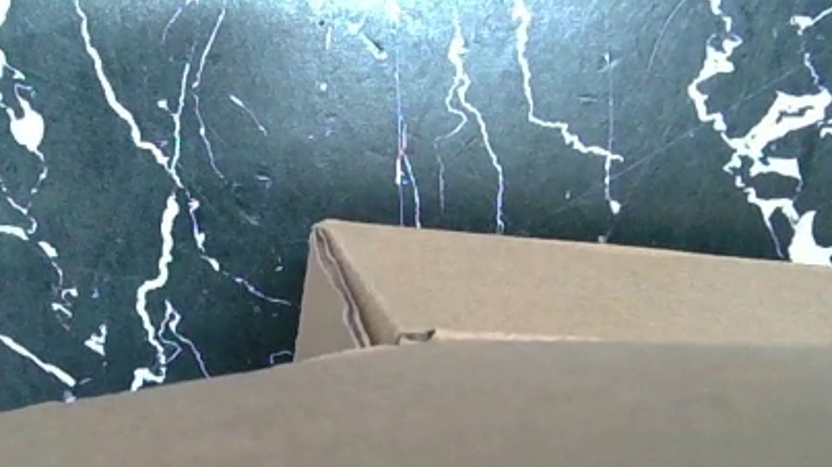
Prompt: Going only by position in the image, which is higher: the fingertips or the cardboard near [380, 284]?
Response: the cardboard near [380, 284]

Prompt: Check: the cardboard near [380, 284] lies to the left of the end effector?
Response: no

